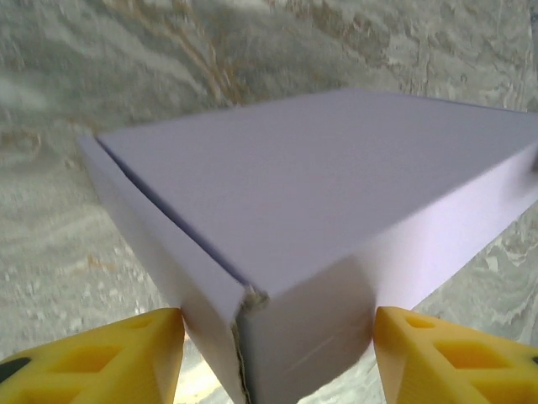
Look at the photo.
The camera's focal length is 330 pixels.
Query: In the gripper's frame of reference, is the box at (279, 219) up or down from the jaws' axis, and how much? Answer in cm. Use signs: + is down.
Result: -3.1
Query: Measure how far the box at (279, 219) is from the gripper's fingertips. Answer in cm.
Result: 3.2
